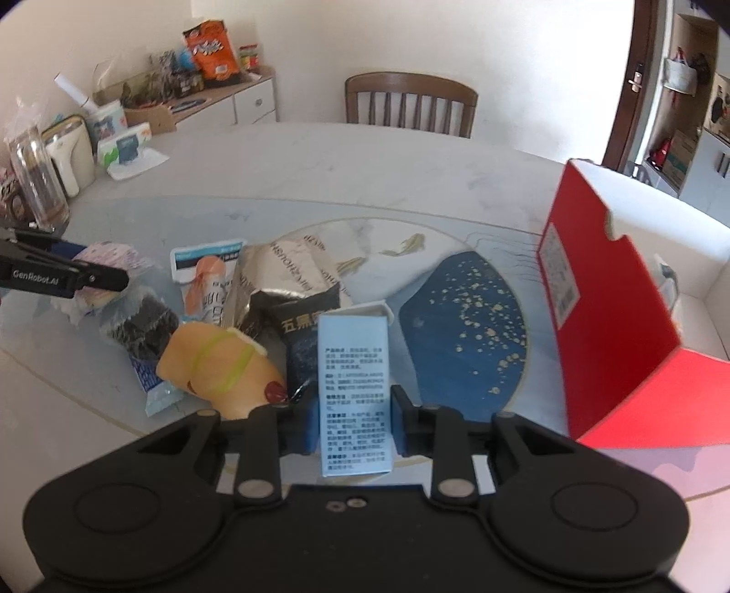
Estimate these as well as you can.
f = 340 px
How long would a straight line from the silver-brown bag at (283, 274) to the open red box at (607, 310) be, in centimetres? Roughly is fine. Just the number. 20
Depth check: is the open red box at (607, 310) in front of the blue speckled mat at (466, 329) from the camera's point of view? yes
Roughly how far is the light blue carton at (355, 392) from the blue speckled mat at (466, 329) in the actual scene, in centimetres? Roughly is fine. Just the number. 14
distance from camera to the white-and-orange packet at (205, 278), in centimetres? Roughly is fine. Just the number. 24
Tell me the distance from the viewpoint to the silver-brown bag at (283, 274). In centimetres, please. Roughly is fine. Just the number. 21
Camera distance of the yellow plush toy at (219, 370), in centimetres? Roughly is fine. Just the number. 16
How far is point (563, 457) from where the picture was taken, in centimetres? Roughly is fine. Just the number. 6
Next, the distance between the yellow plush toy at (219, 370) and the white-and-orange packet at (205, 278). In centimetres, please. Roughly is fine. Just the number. 11
